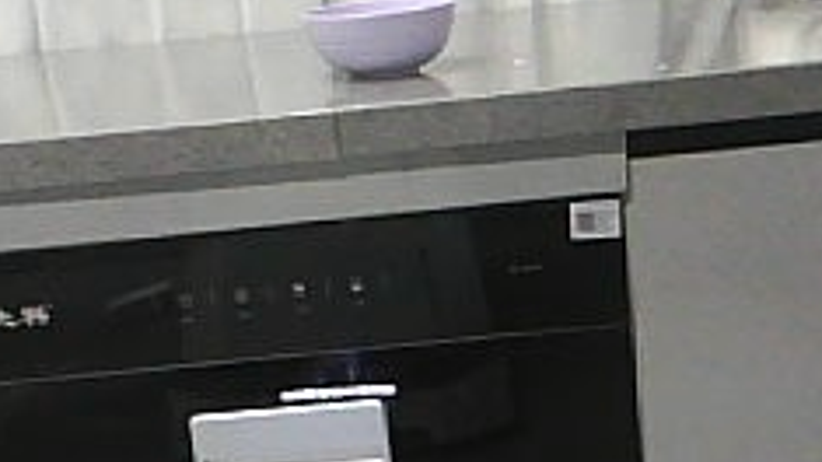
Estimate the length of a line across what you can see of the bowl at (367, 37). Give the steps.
True span ≈ 11.1 cm
Opposite edges: (314, 41), (447, 32)
Span in pixels = sqrt((447 - 314)^2 + (41 - 32)^2) = 133 px
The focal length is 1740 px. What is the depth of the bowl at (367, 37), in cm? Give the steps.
Distance = focal length * true span / span in pixels = 1740 * 11.1 / 133 = 145.2 cm
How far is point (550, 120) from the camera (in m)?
1.323
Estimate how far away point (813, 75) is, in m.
1.320
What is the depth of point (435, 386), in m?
1.398
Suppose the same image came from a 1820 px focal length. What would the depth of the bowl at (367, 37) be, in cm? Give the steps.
Distance = focal length * true span / span in pixels = 1820 * 11.1 / 133 = 151.9 cm
